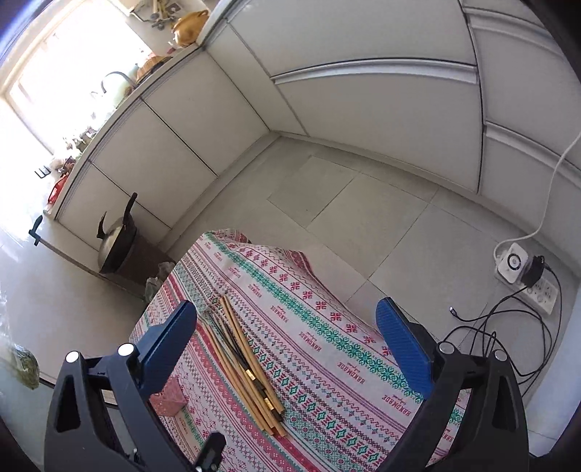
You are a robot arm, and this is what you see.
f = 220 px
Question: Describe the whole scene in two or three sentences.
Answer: The tilted view shows a striped, patterned cloth with a bundle of light and dark sticks on it and a pink holder near the left gripper finger. Beyond the cloth are grey tiles and white panels, with a white power strip and black cables on the right. A dark pan and a bright window are on the left.

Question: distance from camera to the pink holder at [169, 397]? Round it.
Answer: Roughly 29 centimeters.

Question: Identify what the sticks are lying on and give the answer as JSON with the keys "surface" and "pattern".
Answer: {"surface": "cloth", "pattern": "multicoloured stripes with small motifs"}

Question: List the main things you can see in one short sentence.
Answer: I can see a patterned cloth, thin wooden and dark sticks, a pink holder, a dark pan, a white power strip with black cables, and the black gripper fingers.

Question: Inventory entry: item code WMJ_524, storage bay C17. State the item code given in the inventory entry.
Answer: The item code is WMJ_524.

